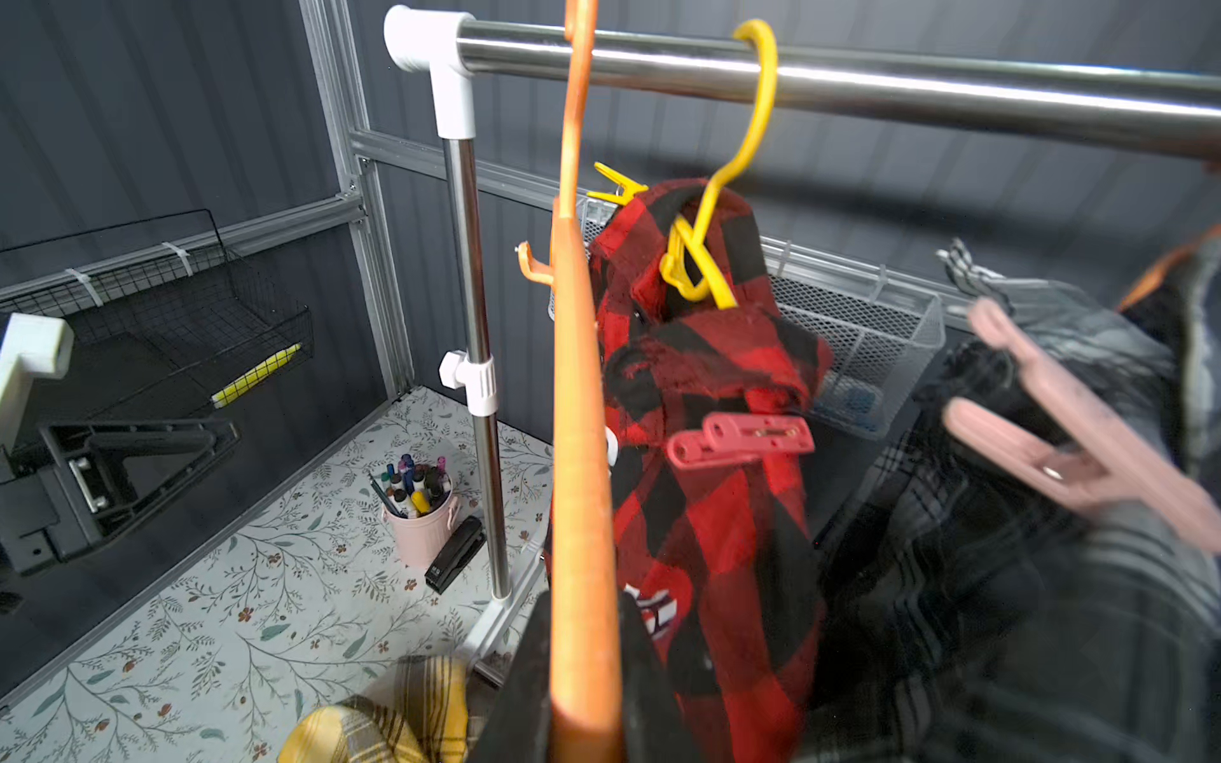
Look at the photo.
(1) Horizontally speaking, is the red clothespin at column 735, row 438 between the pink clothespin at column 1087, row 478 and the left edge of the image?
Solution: yes
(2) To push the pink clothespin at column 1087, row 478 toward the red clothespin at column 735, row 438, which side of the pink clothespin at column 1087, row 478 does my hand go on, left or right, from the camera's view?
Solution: right
